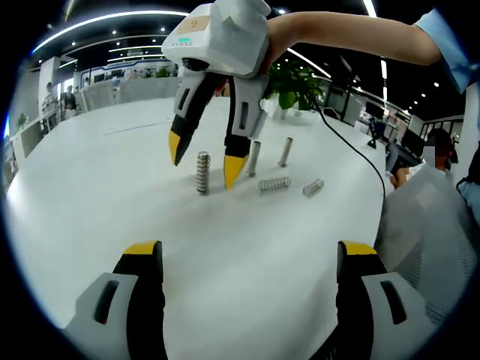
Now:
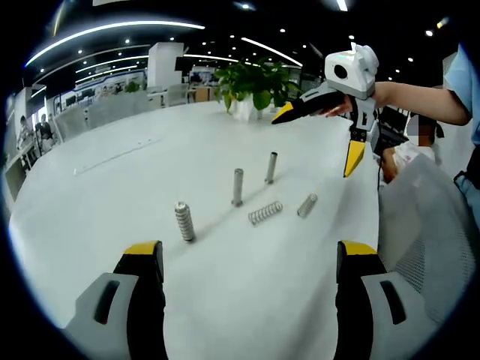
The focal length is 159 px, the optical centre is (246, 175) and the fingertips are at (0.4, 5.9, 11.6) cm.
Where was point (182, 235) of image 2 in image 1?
[197, 185]
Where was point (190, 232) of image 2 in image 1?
[206, 184]
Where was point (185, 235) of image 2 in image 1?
[200, 185]
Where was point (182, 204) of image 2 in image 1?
[205, 152]
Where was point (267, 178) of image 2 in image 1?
[280, 162]
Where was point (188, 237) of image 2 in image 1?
[202, 188]
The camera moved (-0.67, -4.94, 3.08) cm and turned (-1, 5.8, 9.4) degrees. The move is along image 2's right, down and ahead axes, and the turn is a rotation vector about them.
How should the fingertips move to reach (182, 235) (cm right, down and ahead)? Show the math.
In image 1: (197, 185)
Lens distortion: too large to triangulate
Depth by eye ≈ 16.7 cm
Right of the camera ≈ -7.5 cm
Down from the camera ≈ 7.0 cm
Offset = (right, down, depth) − fingertips = (-7.5, 7.0, 16.7) − (0.4, 5.9, 11.6) = (-7.9, 1.1, 5.1) cm
If I closed now, would that point be between the fingertips? no
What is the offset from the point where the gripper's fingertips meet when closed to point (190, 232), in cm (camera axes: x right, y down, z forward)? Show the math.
In image 1: (206, 184)
Lens distortion: too large to triangulate
Depth by eye ≈ 16.7 cm
Right of the camera ≈ -6.4 cm
Down from the camera ≈ 6.6 cm
Offset = (right, down, depth) − fingertips = (-6.4, 6.6, 16.7) − (0.4, 5.9, 11.6) = (-6.8, 0.7, 5.1) cm
If I closed now, would that point be between the fingertips? no
